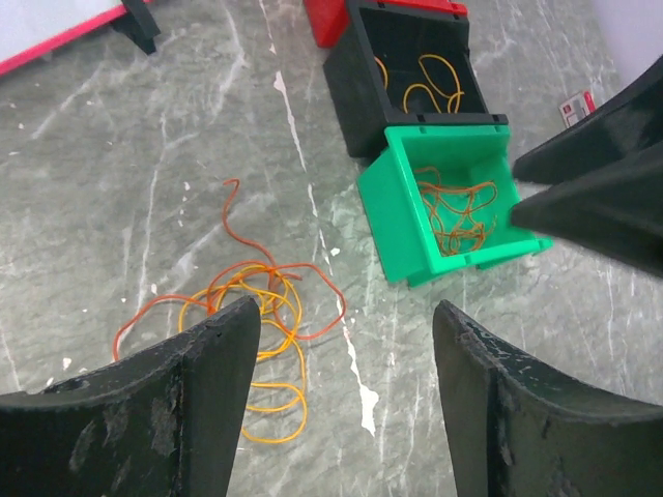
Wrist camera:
Length of the straight line joining the black bin at (355,78) and the green bin at (392,202)? Answer in cm. Roughly is fine. Just the number.
11

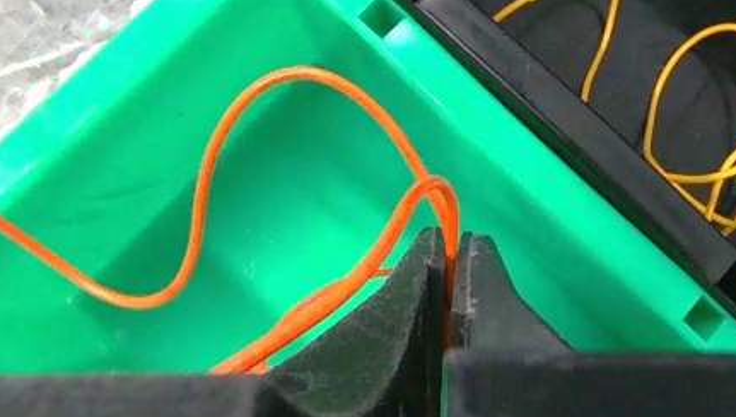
Length of the straight line joining the spot at pixel (270,134) and the green bin at (43,135)? Answer in cm. Roughly is fine. Just the number.
8

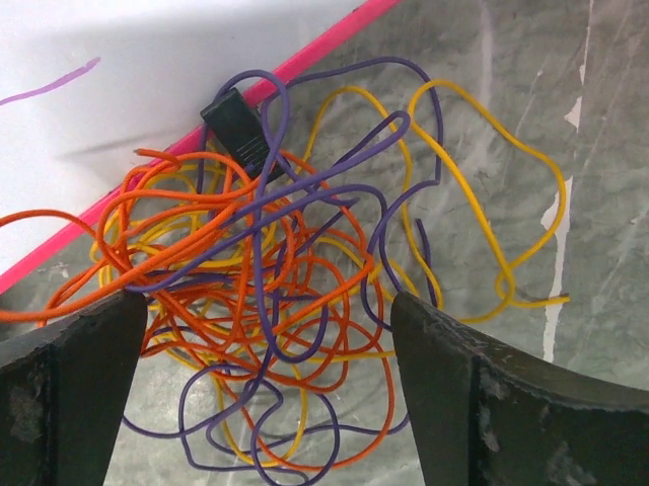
Length of the straight line joining the spot at pixel (400,314) and the spot at pixel (66,428)? Answer in cm. Roughly is fine. Just the number.
10

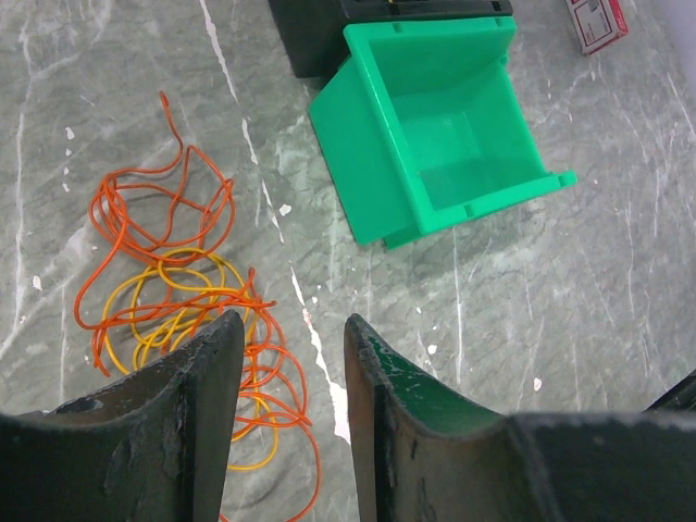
Length of the straight line joining the spot at pixel (216,32) and the empty green bin at (363,147)? Answer in cm. Roughly is fine. Just the number.
13

